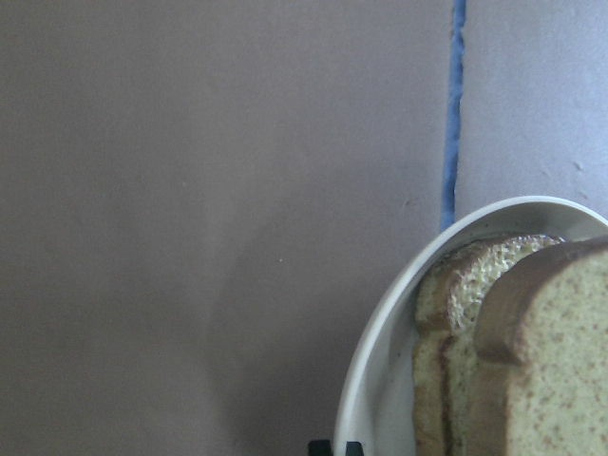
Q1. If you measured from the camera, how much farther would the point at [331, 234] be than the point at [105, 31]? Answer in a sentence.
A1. Along the optical axis, the point at [331, 234] lies beyond the point at [105, 31] by 3.8 centimetres.

